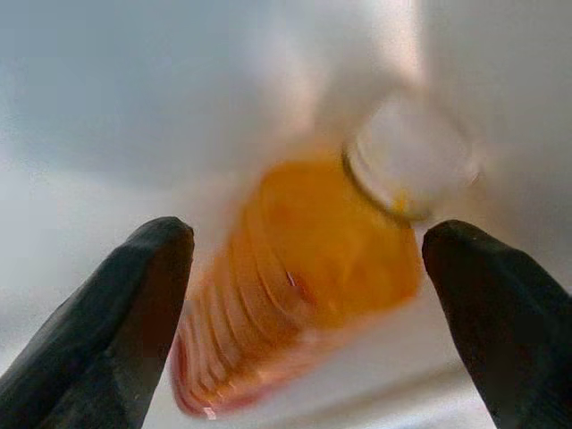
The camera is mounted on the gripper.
1. please estimate depth for the point at column 180, row 259
Give it in cm.
approximately 9.0 cm
2. Depth to the point at column 458, row 257, please. Give it in cm.
approximately 8.4 cm
3. What's the spatial distance between the point at column 465, row 255 and the point at column 458, row 257 (cm)?
approximately 0.4 cm
